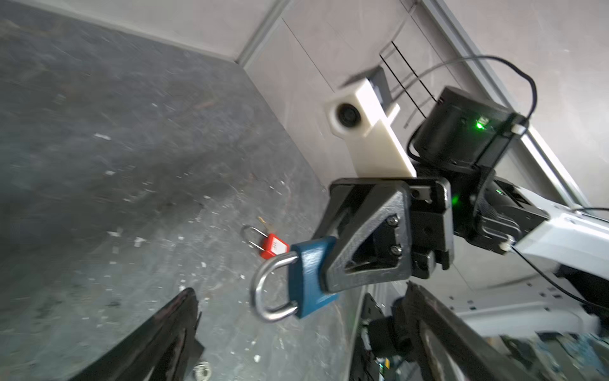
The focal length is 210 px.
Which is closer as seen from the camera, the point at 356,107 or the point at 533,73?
the point at 356,107

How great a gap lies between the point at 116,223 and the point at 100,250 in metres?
0.031

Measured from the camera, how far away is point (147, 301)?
22.9cm

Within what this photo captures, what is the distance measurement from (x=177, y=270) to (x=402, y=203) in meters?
0.269

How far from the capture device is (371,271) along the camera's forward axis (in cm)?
14.2

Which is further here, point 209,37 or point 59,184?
point 209,37

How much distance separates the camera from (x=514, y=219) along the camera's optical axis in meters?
0.215

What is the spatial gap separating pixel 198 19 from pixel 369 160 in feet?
1.903

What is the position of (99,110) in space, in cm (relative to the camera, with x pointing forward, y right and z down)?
(29.4, -28.3, -9.0)

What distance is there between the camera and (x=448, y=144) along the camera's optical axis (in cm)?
19.2

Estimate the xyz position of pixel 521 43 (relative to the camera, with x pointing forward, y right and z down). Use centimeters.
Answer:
(46.9, 48.1, -28.3)

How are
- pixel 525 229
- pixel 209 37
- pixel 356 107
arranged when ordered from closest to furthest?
pixel 356 107, pixel 525 229, pixel 209 37

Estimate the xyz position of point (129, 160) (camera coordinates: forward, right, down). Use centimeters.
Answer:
(28.8, -23.7, -2.6)

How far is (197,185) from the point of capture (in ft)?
1.136

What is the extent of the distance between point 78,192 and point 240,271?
21.2 centimetres

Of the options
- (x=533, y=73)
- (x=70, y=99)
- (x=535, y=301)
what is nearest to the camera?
(x=70, y=99)

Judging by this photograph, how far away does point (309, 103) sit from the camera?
0.695 m

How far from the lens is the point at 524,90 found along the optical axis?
0.486 metres

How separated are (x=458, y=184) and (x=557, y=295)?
28.0 cm

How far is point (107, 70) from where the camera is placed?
1.094ft

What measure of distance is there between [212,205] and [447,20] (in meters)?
0.630

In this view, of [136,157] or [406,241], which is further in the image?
[136,157]

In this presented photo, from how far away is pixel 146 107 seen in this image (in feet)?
1.155
